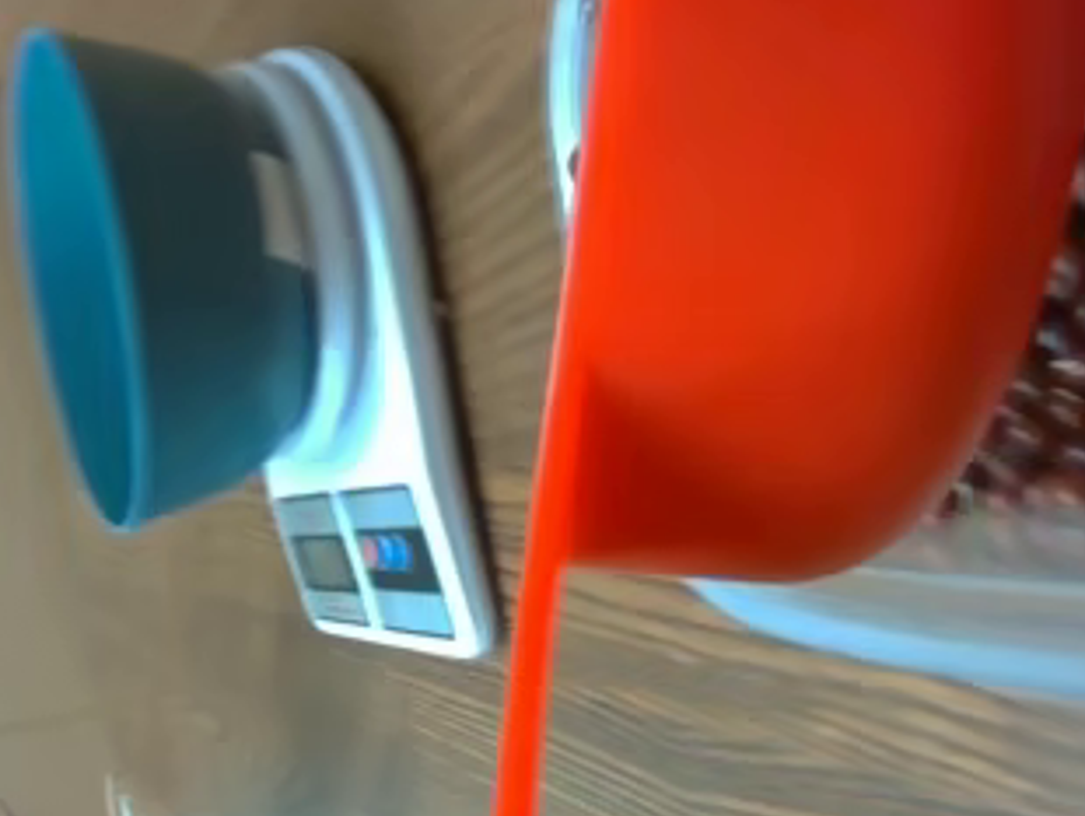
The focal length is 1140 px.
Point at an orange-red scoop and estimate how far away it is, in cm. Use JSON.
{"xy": [848, 40], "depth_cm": 8.7}
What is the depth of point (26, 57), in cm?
37.7
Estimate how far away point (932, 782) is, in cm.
23.6
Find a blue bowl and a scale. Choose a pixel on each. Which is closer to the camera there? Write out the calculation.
Blue bowl: pixel (169, 306), depth ~ 32.3 cm
Scale: pixel (365, 474), depth ~ 40.4 cm
Compare the depths: 32.3 < 40.4
Closer to the camera: blue bowl
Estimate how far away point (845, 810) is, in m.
0.259
